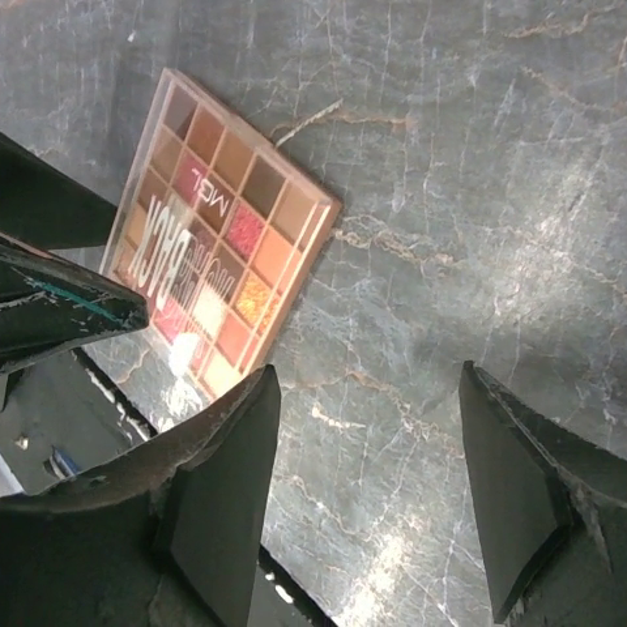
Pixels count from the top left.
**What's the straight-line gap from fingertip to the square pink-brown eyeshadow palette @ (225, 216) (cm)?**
10.6 centimeters

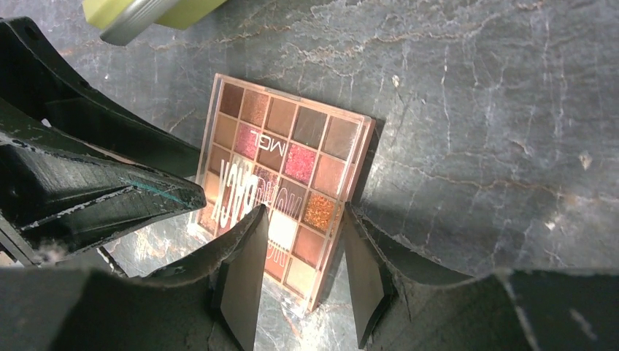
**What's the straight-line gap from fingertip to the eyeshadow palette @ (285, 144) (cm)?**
3.9 centimeters

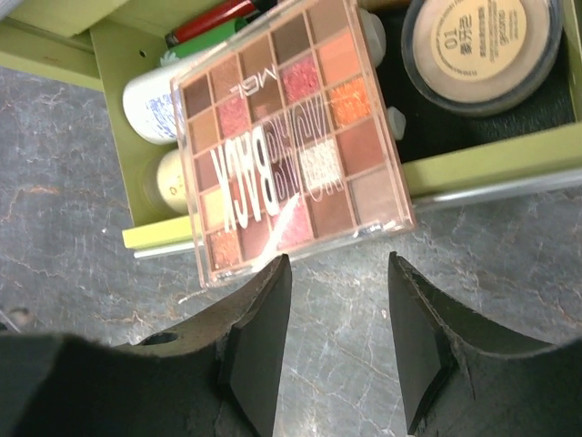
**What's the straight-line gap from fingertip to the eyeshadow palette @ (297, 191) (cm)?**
3.4 centimeters

